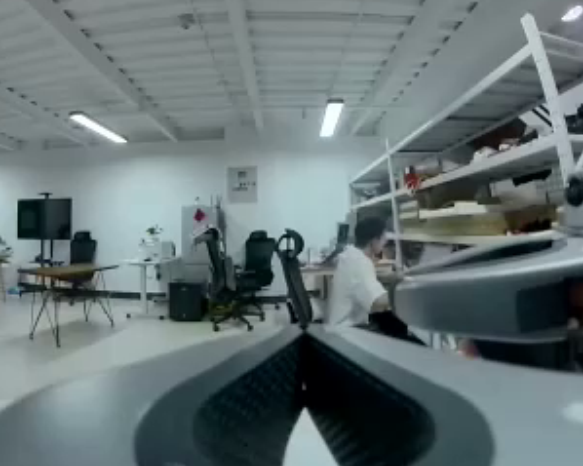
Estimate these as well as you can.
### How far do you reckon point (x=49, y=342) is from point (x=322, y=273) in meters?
Straight line: 2.75 meters.

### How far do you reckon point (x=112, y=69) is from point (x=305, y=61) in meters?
Straight line: 2.05 meters.

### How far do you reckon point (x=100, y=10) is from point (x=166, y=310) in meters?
Straight line: 3.49 meters.

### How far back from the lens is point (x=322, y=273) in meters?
Close to 2.70 meters.

